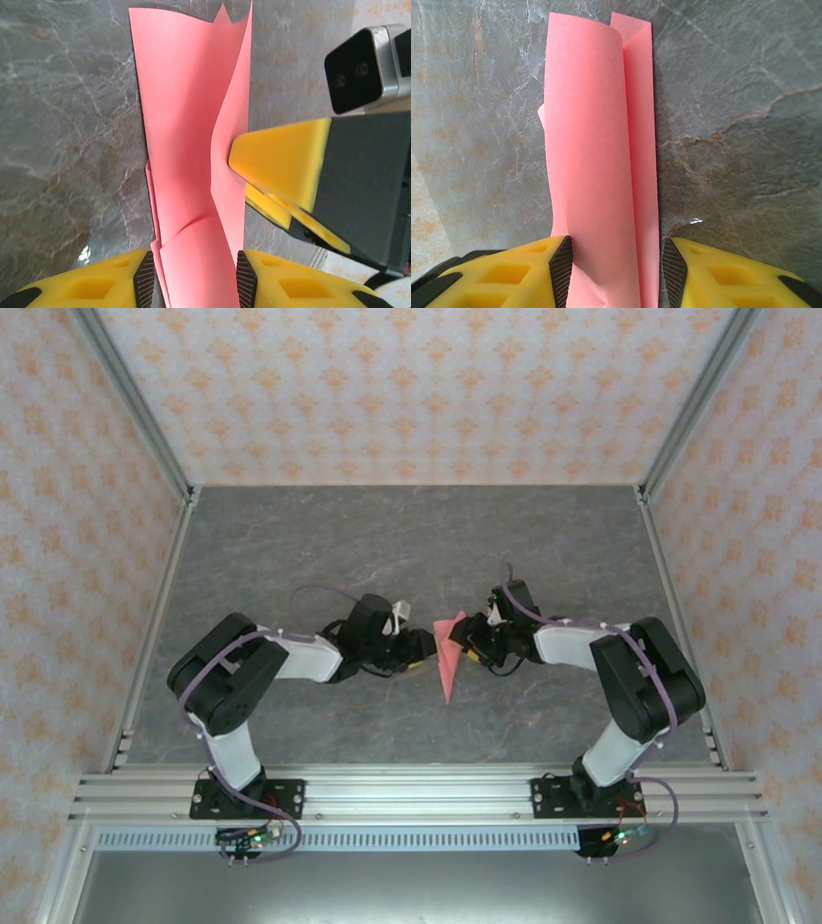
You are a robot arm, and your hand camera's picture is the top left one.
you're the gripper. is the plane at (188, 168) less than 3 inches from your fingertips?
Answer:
Yes.
